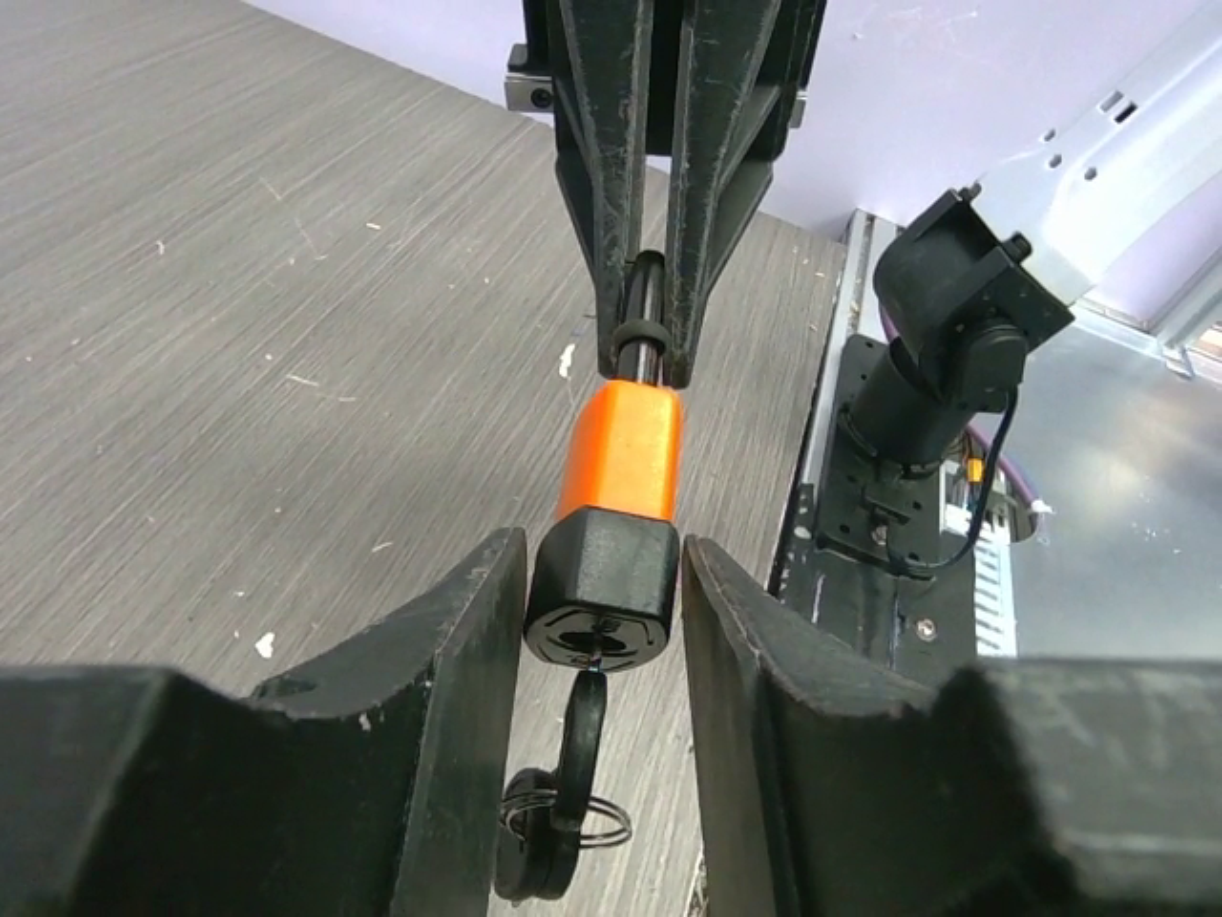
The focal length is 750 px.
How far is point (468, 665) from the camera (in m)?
0.089
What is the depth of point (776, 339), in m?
0.524
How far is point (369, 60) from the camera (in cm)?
65.7
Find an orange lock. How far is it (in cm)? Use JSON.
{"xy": [621, 469], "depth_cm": 12.1}
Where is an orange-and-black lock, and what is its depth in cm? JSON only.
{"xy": [600, 610], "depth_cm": 11.1}
